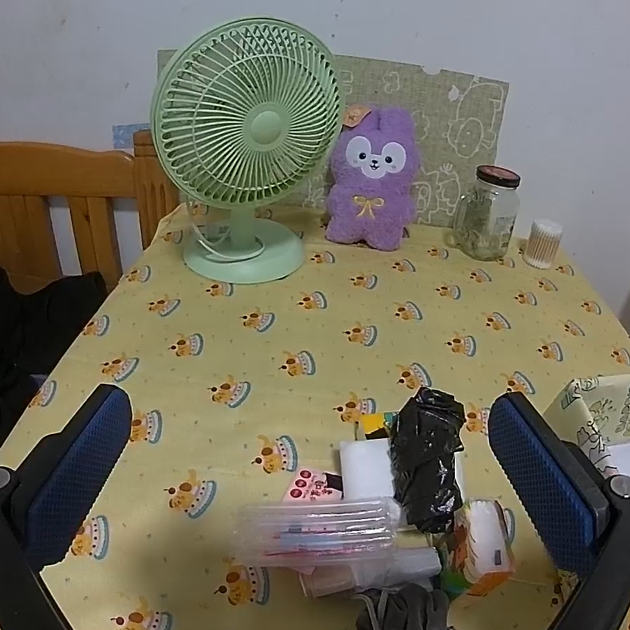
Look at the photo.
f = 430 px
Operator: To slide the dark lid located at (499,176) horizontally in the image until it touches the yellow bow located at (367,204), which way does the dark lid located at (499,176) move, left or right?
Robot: left
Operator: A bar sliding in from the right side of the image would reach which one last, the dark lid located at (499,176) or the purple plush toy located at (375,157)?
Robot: the purple plush toy
